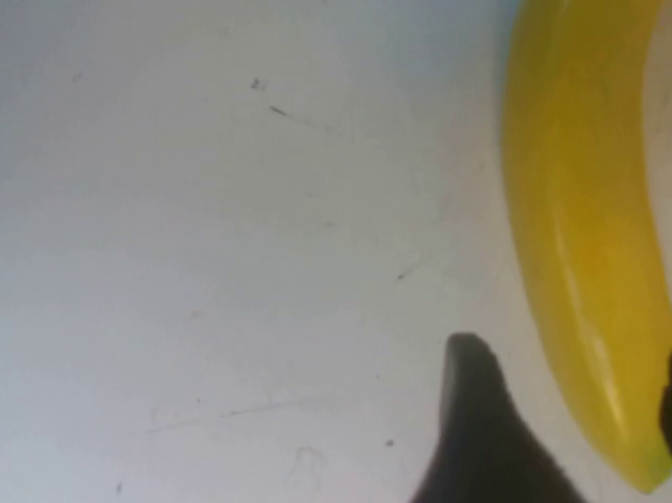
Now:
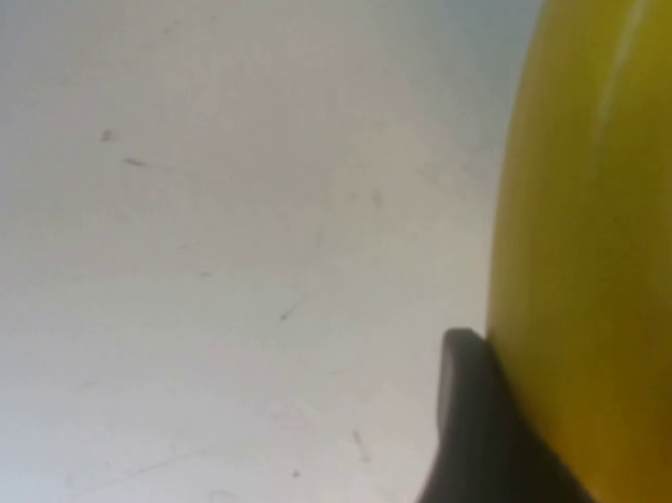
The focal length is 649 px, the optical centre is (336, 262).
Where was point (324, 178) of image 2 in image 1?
[456, 146]
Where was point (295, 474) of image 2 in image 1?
[390, 443]
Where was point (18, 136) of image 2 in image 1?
[172, 75]
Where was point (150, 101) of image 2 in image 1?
[304, 56]
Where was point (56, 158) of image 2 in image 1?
[204, 99]
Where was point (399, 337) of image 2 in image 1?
[510, 309]
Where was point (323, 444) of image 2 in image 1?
[420, 410]
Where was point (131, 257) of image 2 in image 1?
[259, 202]
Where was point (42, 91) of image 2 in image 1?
[203, 36]
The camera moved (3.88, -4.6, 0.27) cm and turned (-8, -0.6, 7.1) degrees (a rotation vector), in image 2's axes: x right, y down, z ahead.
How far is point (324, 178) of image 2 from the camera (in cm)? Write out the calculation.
Match in image 1: (456, 146)
Lens distortion: small
Corrected for the turn = (456, 146) rotated by (8, 0.6, -7.1) degrees = (446, 34)
Shift in y = 34 − 178 = -144 px
Pixels from centre = 34 − 262 = -228 px
Depth = (focal length × move down − pixels from centre × move ahead) / shift = (649 × (-4.6) − (-228) × 0.27) / (-144) = (-2985.4 − (-61.56)) / (-144) = -2923.84 / (-144) = 20.3 cm
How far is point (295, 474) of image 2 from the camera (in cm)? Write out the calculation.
Match in image 1: (390, 443)
Lens distortion: small
Corrected for the turn = (390, 443) rotated by (8, 0.6, -7.1) degrees = (411, 341)
Shift in y = 341 − 474 = -133 px
Pixels from centre = 341 − 262 = 79 px
Depth = (focal length × move down − pixels from centre × move ahead) / shift = (649 × (-4.6) − 79 × 0.27) / (-133) = (-2985.4 − 21.33) / (-133) = -3006.73 / (-133) = 22.6 cm
